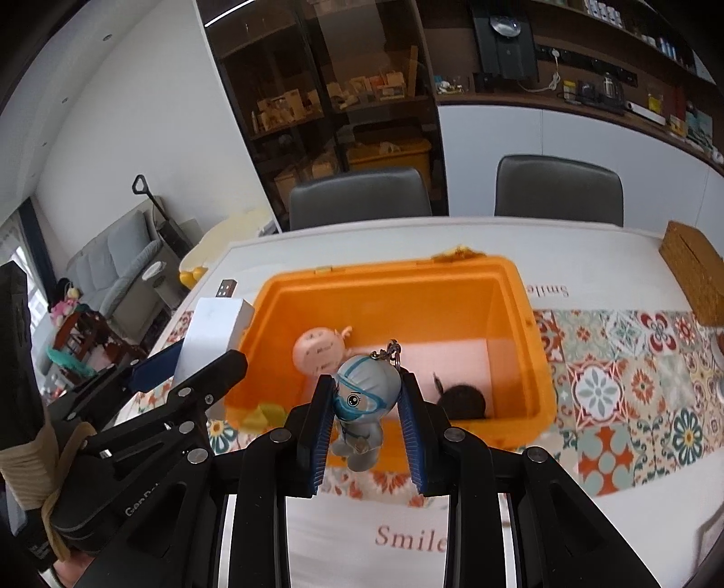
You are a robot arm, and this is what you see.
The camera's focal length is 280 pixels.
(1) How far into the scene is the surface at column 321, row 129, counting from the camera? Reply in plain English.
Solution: I'd estimate 114 centimeters.
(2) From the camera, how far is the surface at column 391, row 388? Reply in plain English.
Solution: I'd estimate 10 centimeters.
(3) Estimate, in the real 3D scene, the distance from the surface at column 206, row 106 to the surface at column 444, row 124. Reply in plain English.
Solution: I'd say 138 centimeters.
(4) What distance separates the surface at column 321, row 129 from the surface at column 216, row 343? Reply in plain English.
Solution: Just about 135 centimeters.
